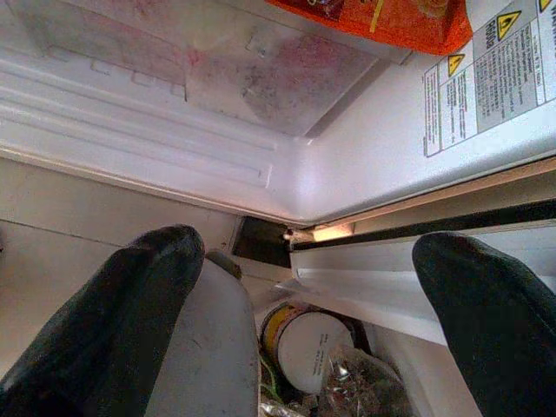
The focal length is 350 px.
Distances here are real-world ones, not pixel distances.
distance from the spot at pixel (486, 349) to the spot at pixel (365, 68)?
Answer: around 216mm
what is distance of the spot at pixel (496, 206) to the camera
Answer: around 165mm
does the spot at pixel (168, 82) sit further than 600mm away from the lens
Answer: no
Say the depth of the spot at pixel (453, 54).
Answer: around 180mm
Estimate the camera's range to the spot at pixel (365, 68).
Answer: around 249mm
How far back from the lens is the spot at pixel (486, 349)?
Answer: around 76mm
